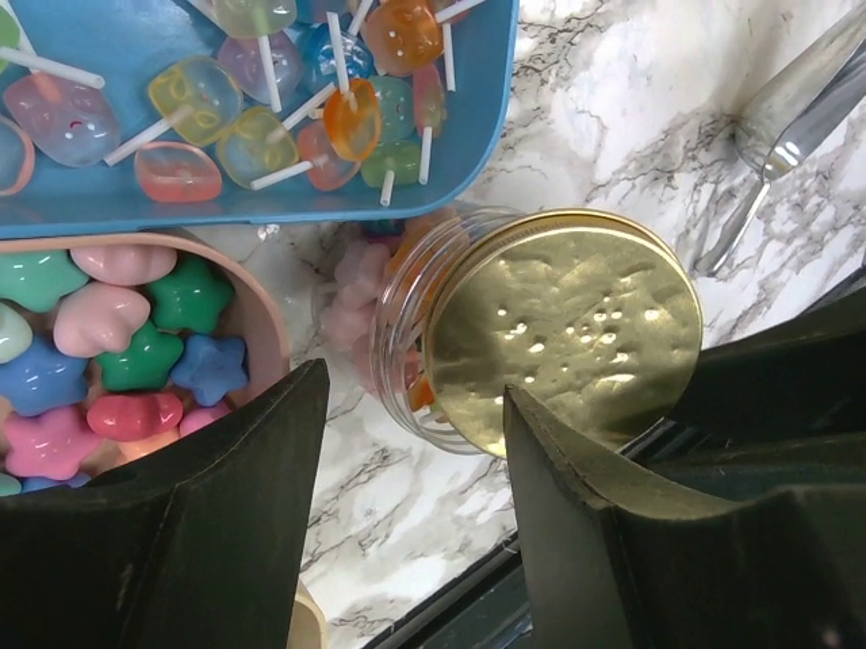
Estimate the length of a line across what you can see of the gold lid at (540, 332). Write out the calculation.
Actual span ~ 8.4 cm
Endpoints: (422, 342), (701, 319)
Span in pixels = sqrt((701 - 422)**2 + (342 - 319)**2) = 280 px
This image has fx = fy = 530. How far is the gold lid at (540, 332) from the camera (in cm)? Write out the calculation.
Distance from the camera = focal length * actual span / span in pixels = 530 * 8.4 / 280 = 15.9 cm
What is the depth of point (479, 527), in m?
0.310
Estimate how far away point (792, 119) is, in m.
0.283
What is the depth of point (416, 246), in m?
0.159
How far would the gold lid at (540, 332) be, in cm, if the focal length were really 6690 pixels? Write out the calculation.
Distance from the camera = focal length * actual span / span in pixels = 6690 * 8.4 / 280 = 200.7 cm
